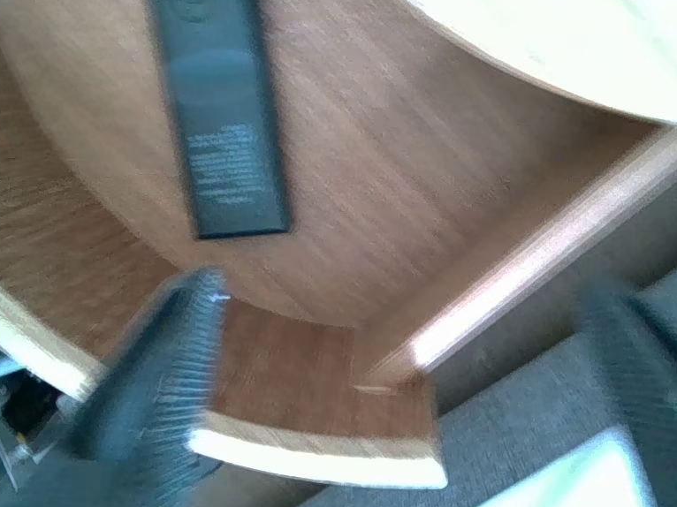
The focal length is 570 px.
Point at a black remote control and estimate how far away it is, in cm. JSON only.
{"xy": [204, 7], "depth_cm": 24.5}
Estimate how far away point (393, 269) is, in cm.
30.2
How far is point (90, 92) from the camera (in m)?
0.28
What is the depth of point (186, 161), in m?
0.27
